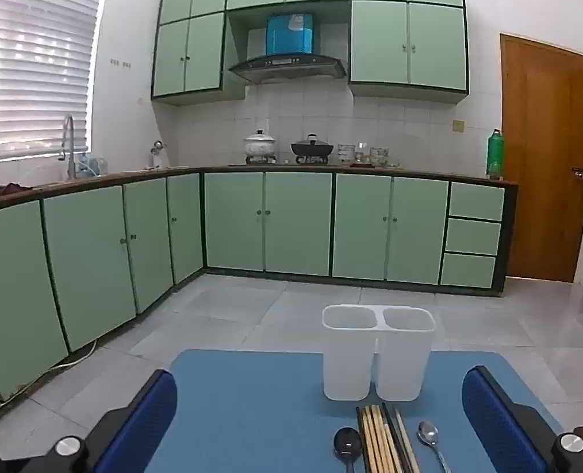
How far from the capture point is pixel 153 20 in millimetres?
2308

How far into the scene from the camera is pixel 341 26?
241.4cm

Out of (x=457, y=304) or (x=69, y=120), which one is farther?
(x=457, y=304)

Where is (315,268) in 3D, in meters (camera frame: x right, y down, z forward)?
(0.160, 0.214, 2.359)

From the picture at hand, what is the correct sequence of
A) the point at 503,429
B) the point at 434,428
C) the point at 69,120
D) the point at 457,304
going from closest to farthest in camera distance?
the point at 503,429 < the point at 434,428 < the point at 69,120 < the point at 457,304

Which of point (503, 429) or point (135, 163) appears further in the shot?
point (135, 163)

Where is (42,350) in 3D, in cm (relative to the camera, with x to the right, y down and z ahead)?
(-104.2, 43.6, 113.3)

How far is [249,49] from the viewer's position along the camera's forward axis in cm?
263.6

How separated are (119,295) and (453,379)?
1.583m

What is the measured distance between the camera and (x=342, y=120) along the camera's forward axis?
8.531ft

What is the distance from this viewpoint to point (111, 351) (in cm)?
144.8

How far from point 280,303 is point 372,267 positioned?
0.660 m

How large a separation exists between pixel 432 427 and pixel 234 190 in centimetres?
217.1

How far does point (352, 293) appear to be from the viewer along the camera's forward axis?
220.0cm

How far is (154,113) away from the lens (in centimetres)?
260.1

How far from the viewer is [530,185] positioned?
2294 millimetres

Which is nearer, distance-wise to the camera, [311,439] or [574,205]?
[311,439]

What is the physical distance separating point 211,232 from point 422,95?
1.782 metres

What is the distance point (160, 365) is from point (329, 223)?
1.368 m

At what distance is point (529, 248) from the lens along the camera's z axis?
7.844 ft

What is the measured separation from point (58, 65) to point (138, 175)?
0.946m

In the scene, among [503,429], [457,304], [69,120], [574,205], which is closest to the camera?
[503,429]

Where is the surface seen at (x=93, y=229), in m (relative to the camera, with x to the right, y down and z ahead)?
(-0.904, -0.048, 1.426)
